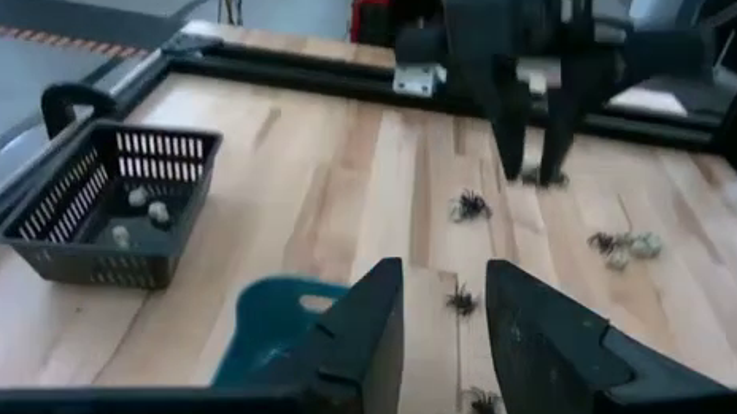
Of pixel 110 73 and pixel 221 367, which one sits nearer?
pixel 221 367

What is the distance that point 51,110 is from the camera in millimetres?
540

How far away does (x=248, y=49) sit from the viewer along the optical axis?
689 mm

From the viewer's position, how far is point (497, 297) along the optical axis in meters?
0.094

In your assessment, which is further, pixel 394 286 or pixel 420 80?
pixel 420 80

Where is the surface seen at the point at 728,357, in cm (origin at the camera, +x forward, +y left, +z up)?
(38.5, -28.1, -11.8)

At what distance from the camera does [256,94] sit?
0.631 meters

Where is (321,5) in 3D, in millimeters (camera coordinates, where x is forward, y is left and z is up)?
(3237, 293, 1277)

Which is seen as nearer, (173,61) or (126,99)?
(126,99)

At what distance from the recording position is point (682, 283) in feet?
1.463

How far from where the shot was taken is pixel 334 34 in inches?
113.99

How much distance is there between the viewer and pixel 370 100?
2.127 ft

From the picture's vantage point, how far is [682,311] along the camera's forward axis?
0.418 m

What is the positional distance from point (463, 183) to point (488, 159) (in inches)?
2.46

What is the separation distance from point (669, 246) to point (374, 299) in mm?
497

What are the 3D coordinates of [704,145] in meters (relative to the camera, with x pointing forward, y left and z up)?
(0.637, -0.437, 0.080)

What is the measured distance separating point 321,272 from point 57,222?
0.200m

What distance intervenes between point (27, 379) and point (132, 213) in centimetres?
15.6

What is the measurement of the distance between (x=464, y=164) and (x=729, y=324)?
11.30 inches

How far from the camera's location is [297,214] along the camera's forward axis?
46.8 cm

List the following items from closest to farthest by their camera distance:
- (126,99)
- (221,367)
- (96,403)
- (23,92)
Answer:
1. (96,403)
2. (221,367)
3. (126,99)
4. (23,92)

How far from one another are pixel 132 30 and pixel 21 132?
1009mm

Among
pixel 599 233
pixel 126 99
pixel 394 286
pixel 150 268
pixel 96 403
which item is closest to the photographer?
pixel 96 403
